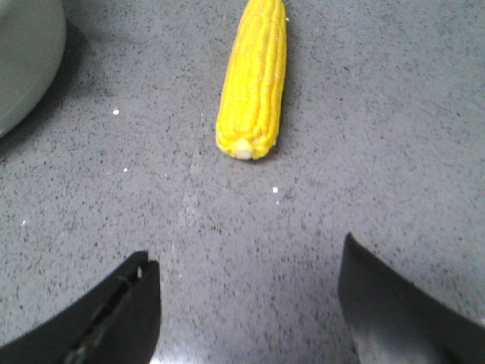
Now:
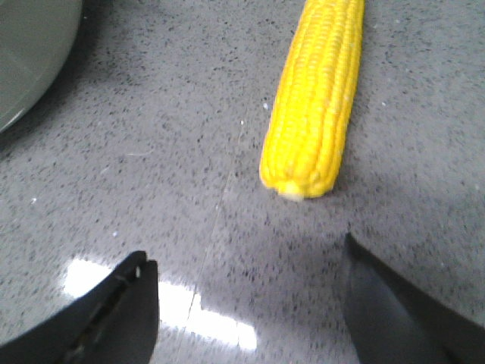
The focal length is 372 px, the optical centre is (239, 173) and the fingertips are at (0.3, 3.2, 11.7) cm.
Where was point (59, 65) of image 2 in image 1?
[48, 81]
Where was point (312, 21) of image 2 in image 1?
[246, 26]
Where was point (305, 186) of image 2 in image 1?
[250, 139]
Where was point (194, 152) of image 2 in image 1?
[163, 139]
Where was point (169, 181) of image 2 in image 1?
[144, 164]
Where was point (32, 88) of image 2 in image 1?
[26, 97]
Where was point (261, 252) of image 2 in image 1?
[225, 210]
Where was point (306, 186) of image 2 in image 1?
[251, 139]
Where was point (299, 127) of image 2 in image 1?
[241, 95]
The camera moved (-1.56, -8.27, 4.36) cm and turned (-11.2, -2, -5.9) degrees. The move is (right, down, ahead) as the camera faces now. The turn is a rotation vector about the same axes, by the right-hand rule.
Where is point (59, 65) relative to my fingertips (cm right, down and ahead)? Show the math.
Match in image 1: (48, 81)
Lens distortion: small
With the camera's turn undone = (48, 81) rotated by (11.2, 2, 5.9) degrees = (65, -19)
Shift in y = -19 - 65 = -84 px
Pixels from centre = -19 - 173 = -192 px
Depth = (focal length * move down - pixels from centre * move ahead) / shift = (372 * (-8.27) - (-192) * 4.36) / (-84) = (-3076.44 - (-837.12)) / (-84) = -2239.32 / (-84) = 26.7 cm
Right of the camera ≈ -12.8 cm
Down from the camera ≈ -7.6 cm
Offset = (right, down, depth) - fingertips = (-12.8, -7.6, 26.7) - (0.3, 3.2, 11.7) = (-13.1, -10.8, 15.0) cm
Would closing now pinch that exact spot? no
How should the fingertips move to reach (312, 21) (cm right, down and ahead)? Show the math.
Match in image 1: (246, 26)
Lens distortion: small
With the camera's turn undone = (246, 26) rotated by (11.2, 2, 5.9) degrees = (281, -64)
Shift in y = -64 - 21 = -85 px
Pixels from centre = -64 - 173 = -237 px
Depth = (focal length * move down - pixels from centre * move ahead) / shift = (372 * (-8.27) - (-237) * 4.36) / (-85) = (-3076.44 - (-1033.32)) / (-85) = -2043.12 / (-85) = 24.0 cm
Right of the camera = (x - centre x) * depth / focal length = (312 - 239) * 24.0 / 372 = 4.7 cm
Down from the camera = (y - centre y) * depth / focal length = (21 - 173) * 24.0 / 372 = -9.8 cm
Offset = (right, down, depth) - fingertips = (4.7, -9.8, 24.0) - (0.3, 3.2, 11.7) = (4.4, -13.0, 12.3) cm
Would closing now pinch that exact spot? no
